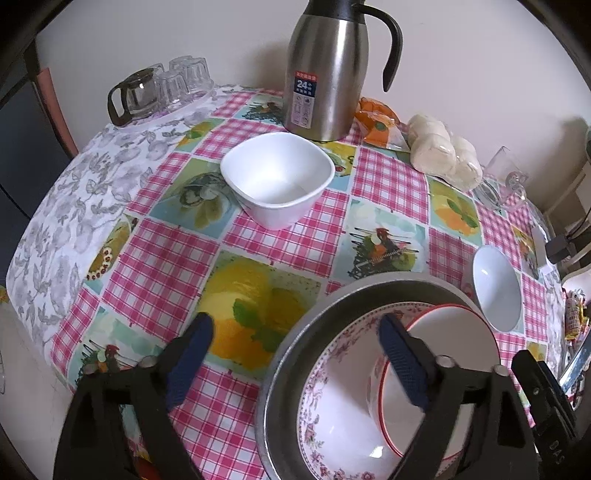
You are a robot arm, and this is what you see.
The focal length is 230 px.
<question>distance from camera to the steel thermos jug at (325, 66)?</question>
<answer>Around 0.230 metres.</answer>
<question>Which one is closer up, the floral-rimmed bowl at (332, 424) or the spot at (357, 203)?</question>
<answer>The floral-rimmed bowl at (332, 424).</answer>
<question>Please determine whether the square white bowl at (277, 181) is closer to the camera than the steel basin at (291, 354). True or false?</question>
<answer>False.</answer>
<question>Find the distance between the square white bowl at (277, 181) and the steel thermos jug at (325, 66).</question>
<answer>Around 0.183 metres.</answer>
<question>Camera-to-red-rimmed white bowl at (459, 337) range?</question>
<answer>Around 0.133 metres.</answer>
